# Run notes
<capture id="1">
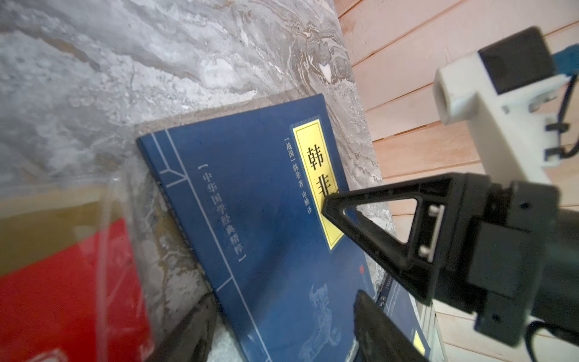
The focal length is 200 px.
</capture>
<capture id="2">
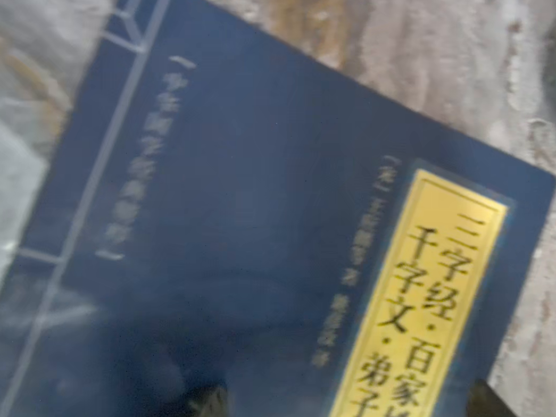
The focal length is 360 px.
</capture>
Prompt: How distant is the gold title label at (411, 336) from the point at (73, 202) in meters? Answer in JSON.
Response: {"answer_m": 0.096}

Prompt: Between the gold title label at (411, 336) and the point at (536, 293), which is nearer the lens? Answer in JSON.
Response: {"answer": "gold title label at (411, 336)"}

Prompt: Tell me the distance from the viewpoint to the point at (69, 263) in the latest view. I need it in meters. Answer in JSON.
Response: {"answer_m": 0.096}

